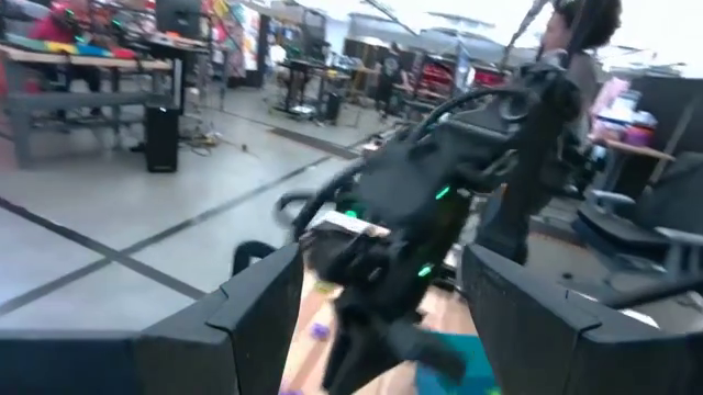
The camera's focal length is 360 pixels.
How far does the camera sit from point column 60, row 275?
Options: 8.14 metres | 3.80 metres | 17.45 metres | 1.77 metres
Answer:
1.77 metres
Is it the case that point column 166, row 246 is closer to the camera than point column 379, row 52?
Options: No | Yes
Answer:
Yes
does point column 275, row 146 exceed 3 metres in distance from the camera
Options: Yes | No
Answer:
Yes
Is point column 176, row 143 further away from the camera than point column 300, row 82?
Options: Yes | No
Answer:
No
